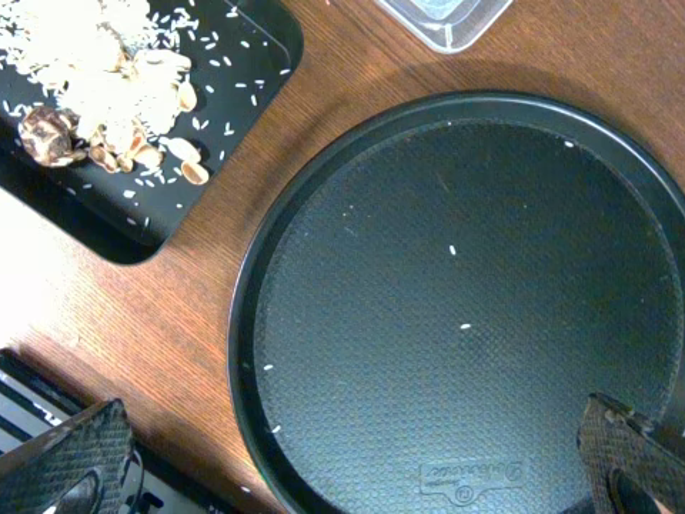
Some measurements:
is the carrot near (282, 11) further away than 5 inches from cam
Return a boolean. I don't see any carrot in this image.
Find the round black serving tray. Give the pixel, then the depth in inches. (373, 214), 13.0 inches
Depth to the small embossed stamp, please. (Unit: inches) Roughly 14.0 inches.
